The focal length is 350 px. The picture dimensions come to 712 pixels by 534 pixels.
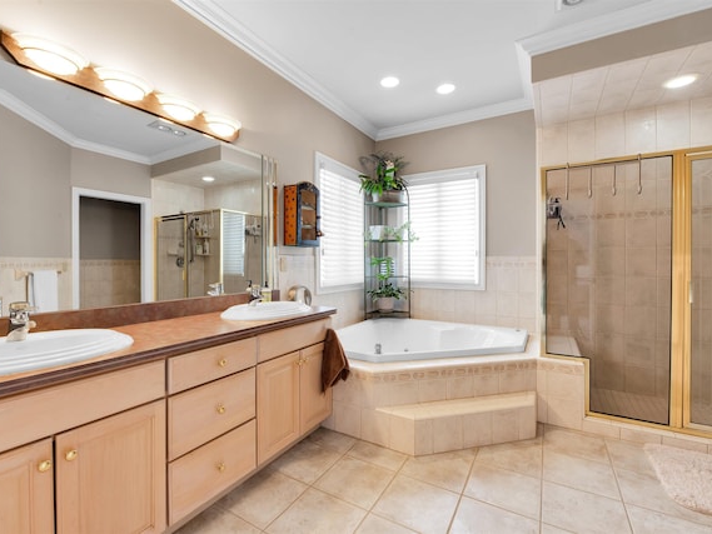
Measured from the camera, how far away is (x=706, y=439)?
222cm

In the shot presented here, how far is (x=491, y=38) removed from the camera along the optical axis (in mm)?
2364

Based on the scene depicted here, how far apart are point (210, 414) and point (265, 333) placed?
45cm

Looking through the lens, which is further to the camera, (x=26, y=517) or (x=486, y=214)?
(x=486, y=214)

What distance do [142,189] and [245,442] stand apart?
1.36m

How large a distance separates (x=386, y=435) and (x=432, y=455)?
294 millimetres

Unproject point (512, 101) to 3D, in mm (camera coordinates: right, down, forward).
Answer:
(1432, -1523, 3274)

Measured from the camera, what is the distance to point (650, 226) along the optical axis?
250cm

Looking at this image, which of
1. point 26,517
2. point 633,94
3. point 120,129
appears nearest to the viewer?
point 26,517

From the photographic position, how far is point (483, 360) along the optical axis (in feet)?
8.08

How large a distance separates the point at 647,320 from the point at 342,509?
7.90 ft

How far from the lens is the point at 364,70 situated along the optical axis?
2722 mm

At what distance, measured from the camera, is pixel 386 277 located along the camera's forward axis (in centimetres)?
371

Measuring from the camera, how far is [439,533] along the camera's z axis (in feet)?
4.99

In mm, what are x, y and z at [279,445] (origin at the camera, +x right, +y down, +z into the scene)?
(-414, 960, 1864)

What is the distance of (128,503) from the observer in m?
1.17

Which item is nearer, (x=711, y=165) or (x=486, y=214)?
(x=711, y=165)

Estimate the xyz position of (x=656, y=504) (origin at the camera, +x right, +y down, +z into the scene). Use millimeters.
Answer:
(1429, 1134, 1722)

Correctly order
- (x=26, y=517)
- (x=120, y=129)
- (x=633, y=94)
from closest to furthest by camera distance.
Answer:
(x=26, y=517)
(x=120, y=129)
(x=633, y=94)

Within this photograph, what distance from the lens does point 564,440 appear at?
2335 millimetres

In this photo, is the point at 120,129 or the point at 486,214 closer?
the point at 120,129

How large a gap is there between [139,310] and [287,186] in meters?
1.39

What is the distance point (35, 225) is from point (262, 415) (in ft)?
4.22
